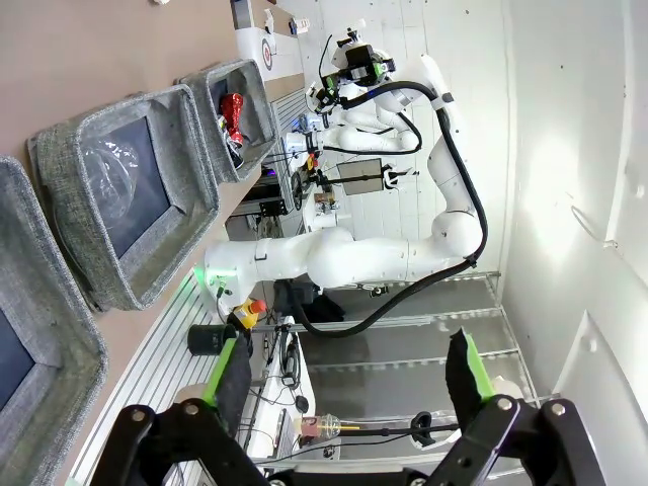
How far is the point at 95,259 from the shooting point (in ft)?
1.080

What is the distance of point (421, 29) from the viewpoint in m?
3.044

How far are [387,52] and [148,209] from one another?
3.372 metres

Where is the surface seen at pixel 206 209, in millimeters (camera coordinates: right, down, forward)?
(-206, -66, 594)

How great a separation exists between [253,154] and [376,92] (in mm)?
323

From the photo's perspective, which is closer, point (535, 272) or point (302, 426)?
point (302, 426)

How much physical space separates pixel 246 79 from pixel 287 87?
1.518 meters

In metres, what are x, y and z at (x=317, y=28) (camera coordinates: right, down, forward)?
(-0.107, -2.153, 3.169)

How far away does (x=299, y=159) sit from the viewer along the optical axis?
2.087 m

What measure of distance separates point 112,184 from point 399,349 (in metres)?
3.645

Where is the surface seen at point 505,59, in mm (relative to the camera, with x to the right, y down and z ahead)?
(1777, -1891, 3041)

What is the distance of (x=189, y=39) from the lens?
2.058 feet

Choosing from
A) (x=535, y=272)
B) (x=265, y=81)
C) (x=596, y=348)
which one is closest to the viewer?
(x=265, y=81)

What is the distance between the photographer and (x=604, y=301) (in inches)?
81.87

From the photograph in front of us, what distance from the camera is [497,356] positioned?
3.484m

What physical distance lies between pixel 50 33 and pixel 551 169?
3.428 metres

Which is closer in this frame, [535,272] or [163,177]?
[163,177]

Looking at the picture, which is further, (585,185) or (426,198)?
(426,198)

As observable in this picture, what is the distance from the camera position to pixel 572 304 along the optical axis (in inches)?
100.40

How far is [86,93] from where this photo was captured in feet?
1.196

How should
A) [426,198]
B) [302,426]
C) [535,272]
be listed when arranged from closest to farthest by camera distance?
1. [302,426]
2. [535,272]
3. [426,198]

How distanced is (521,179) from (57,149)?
392.5cm

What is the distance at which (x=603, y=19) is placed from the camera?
1595mm
